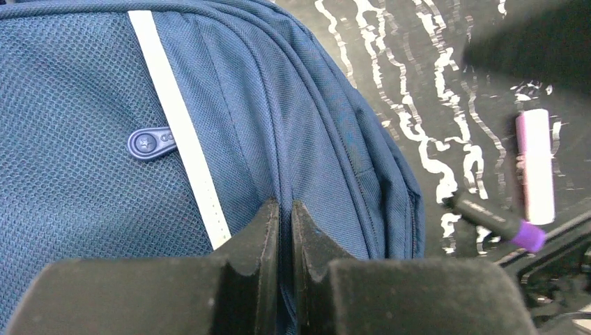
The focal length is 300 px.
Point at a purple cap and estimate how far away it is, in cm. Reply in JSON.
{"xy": [530, 237], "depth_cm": 29.9}
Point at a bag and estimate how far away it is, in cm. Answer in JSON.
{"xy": [212, 69], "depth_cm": 13.9}
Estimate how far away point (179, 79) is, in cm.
13.1
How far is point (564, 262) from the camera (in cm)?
32.6
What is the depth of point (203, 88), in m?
0.135
